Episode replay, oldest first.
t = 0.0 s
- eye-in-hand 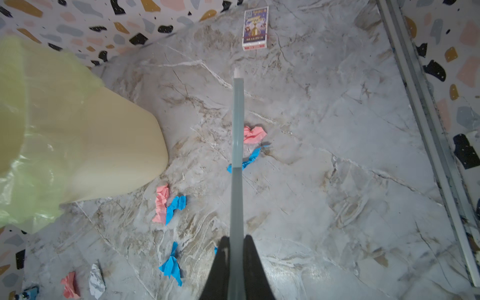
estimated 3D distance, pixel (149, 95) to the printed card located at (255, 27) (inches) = 13.4
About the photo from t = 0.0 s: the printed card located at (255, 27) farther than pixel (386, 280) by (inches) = 4.8
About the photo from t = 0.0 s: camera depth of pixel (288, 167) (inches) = 13.9
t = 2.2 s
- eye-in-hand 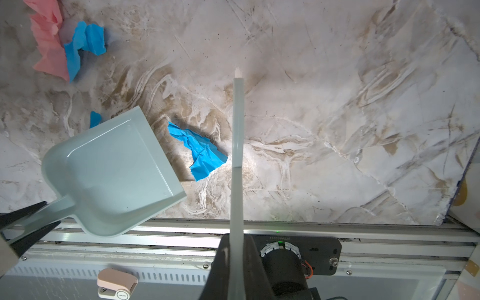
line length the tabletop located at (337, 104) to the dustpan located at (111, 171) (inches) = 12.1
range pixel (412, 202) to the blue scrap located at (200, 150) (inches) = 12.8
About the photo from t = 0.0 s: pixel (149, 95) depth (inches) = 19.5
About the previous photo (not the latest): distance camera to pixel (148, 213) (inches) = 17.2
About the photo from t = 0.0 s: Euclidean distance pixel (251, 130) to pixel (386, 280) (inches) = 13.5
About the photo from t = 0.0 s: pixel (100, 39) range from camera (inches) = 20.5
